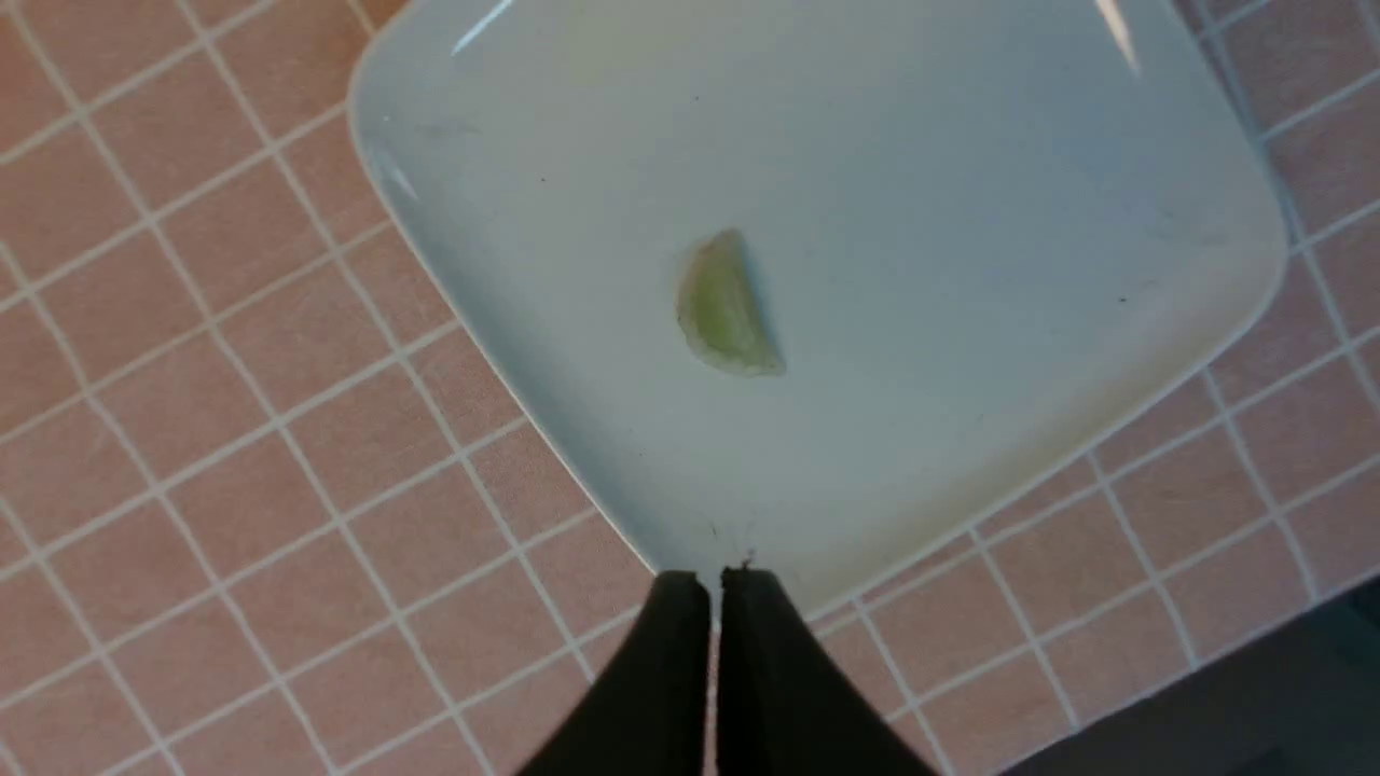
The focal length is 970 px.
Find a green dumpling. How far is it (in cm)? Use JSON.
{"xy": [716, 303], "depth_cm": 32.0}
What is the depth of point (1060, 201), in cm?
32.2
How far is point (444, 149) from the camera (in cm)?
30.7
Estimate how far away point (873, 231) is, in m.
0.322
